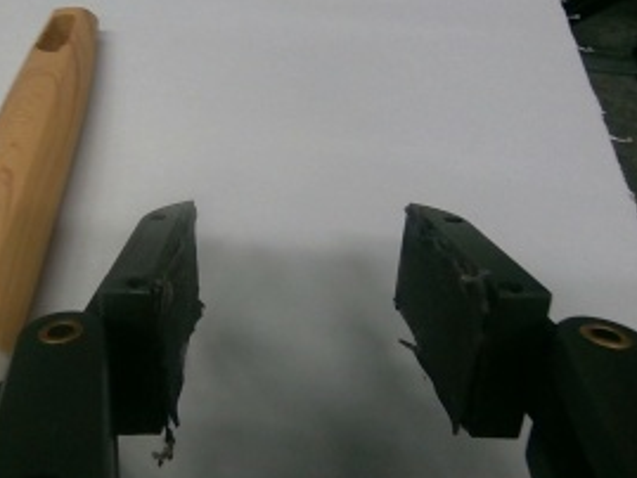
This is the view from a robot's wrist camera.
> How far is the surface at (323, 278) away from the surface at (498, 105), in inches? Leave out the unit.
3.6
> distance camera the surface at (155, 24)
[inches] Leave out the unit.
7.1
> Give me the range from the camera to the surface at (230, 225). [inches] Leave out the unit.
5.5
